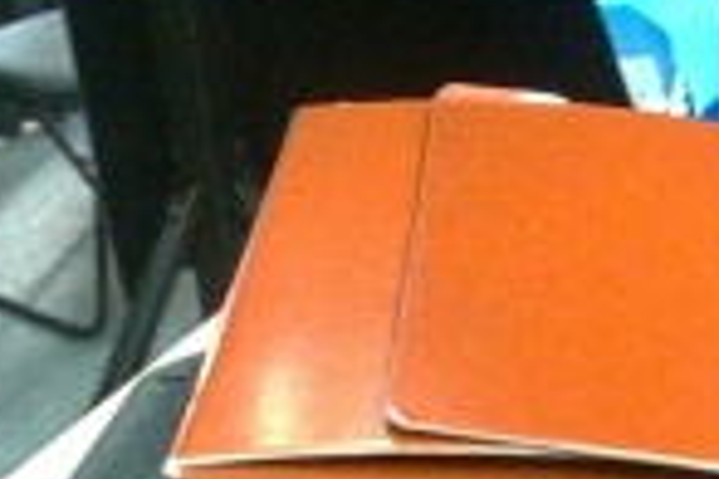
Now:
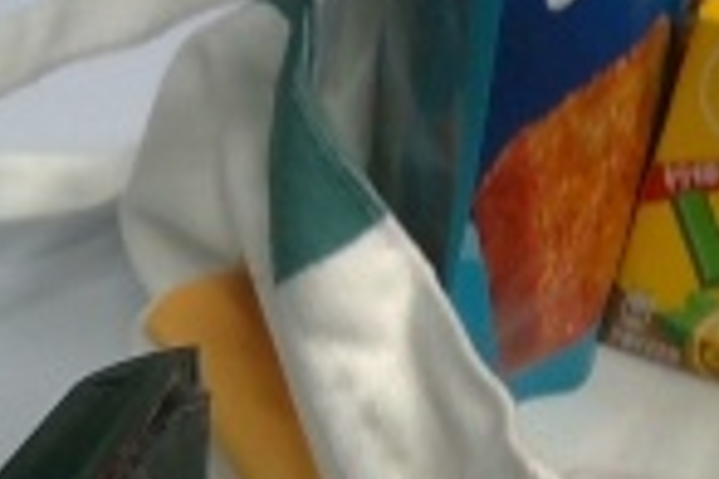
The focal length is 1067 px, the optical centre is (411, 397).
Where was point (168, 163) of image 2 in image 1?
out of view
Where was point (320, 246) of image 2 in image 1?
out of view
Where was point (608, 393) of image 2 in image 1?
out of view
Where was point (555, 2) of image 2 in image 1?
hidden
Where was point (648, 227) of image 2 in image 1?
out of view
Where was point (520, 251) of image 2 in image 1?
out of view
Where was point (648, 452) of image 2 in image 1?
out of view
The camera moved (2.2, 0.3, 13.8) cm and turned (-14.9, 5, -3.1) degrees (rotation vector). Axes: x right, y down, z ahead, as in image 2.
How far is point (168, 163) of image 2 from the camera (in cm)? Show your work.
Match in image 1: out of view, so can't triangulate
Depth by eye ≈ 25.8 cm
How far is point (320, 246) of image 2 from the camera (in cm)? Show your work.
Match in image 1: out of view, so can't triangulate
Depth by eye ≈ 18.5 cm
